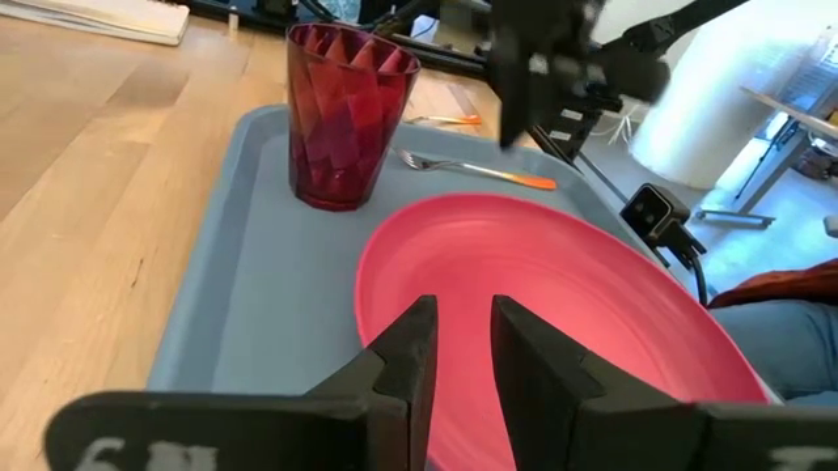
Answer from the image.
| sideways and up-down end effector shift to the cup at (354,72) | 5.3 cm left / 6.3 cm up |
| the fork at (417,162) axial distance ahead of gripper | 33.5 cm |
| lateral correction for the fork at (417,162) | 1.8 cm left |
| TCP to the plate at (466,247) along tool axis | 20.8 cm |
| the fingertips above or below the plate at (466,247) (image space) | below |
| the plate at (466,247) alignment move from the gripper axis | 2.3 cm right / 6.2 cm down |
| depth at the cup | 25.7 cm |
